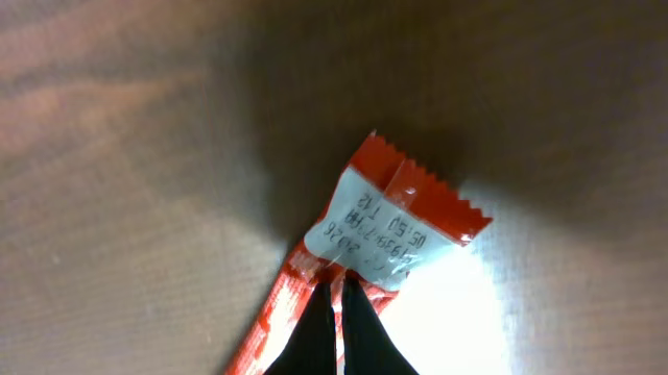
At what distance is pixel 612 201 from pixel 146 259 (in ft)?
0.428

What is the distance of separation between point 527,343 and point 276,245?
0.078 metres

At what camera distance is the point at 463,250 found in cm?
8.9

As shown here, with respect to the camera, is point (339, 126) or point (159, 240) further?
point (159, 240)

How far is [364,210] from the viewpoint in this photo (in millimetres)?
84

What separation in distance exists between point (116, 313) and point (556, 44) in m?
0.155

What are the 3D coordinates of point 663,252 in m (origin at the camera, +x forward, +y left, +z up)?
(0.080, -0.079, -0.016)

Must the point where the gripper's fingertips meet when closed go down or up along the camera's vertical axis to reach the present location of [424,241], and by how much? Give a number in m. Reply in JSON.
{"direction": "up", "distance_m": 0.021}

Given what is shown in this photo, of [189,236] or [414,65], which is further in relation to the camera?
[189,236]

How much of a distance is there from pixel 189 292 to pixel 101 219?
0.036 meters

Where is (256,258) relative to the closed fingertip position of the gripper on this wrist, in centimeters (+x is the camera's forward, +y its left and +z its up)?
(0.7, 2.2, 1.3)

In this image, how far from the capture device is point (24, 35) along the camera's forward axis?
0.278 ft

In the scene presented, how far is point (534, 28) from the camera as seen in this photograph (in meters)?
0.066

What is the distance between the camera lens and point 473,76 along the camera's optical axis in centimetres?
7.2

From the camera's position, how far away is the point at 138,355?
13.1 cm

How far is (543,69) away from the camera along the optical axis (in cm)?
6.9

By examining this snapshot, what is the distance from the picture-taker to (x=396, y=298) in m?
0.098

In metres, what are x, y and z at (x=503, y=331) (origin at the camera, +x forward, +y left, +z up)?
(0.097, -0.050, -0.042)

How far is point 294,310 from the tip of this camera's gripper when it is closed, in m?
0.014

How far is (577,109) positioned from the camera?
0.233 feet

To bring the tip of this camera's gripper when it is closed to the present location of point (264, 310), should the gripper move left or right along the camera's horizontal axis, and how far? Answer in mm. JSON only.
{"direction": "left", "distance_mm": 21}

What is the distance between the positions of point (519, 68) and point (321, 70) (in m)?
0.042

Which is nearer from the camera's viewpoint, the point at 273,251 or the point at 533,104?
the point at 533,104

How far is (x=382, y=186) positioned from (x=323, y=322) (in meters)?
0.033

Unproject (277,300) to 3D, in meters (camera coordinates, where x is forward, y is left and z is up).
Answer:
(0.104, 0.016, -0.035)
